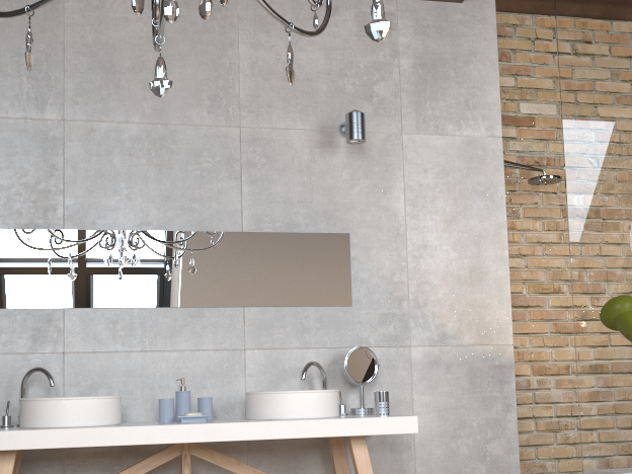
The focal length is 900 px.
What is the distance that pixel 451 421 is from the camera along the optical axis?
4.60m

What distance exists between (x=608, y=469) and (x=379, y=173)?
6.06ft

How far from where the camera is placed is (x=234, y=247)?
14.7ft

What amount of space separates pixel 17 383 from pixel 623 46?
3.33 metres

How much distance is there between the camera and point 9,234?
4236 mm

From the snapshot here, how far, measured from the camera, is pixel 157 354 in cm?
431

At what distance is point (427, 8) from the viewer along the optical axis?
497 centimetres

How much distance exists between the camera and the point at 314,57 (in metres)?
4.76

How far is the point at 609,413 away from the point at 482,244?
1135 millimetres

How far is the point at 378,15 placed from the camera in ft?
7.65

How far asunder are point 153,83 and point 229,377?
79.7 inches

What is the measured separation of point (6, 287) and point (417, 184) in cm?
214

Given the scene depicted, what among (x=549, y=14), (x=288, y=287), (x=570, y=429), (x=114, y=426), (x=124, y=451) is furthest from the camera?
(x=549, y=14)

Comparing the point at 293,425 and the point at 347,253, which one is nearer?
the point at 293,425

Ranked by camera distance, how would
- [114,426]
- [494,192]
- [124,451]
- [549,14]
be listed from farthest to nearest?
[549,14] > [494,192] > [124,451] > [114,426]

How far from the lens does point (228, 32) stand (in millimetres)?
4676

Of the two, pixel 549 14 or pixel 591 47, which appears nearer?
pixel 591 47

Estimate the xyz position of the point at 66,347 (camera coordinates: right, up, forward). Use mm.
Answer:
(-1183, -525, 4216)

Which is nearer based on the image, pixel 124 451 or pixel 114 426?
pixel 114 426

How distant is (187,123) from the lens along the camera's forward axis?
454cm

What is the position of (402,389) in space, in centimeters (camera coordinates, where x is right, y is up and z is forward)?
(44, -78, 457)

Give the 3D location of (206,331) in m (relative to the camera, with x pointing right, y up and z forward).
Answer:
(-0.54, -0.47, 4.38)

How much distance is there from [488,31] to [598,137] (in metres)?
1.02
